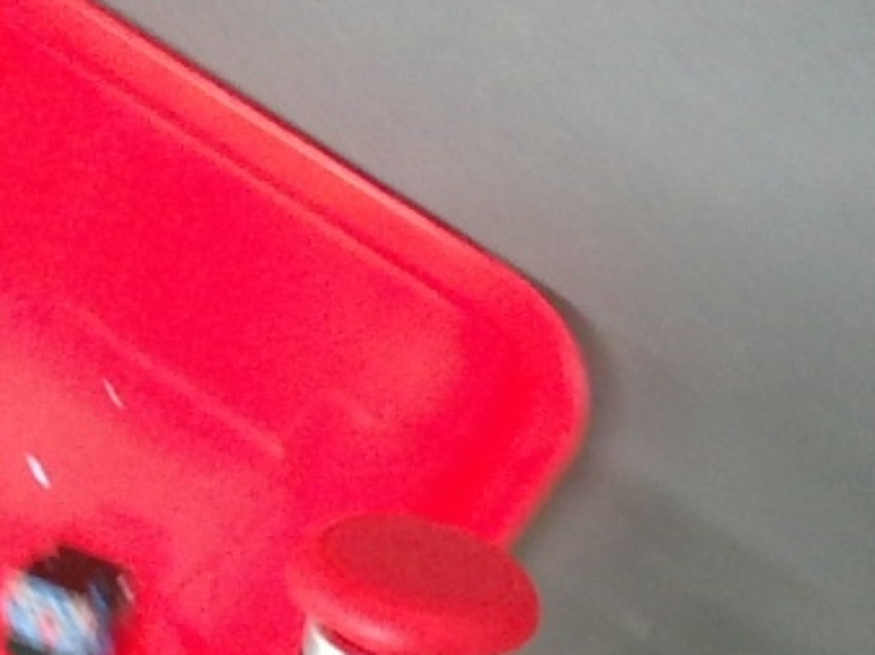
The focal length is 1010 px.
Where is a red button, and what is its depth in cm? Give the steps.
Pixel: (420, 596)
Opposite edges: (294, 566), (535, 626)
Span in pixels = sqrt((535 - 294)**2 + (626 - 566)**2) = 248 px
True span ~ 3.7 cm
Distance = focal length * true span / span in pixels = 1010 * 3.7 / 248 = 15.1 cm
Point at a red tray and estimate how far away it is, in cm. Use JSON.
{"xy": [40, 293], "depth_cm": 33.3}
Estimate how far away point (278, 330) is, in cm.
31.3
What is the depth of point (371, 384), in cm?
31.1
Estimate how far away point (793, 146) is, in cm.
25.6
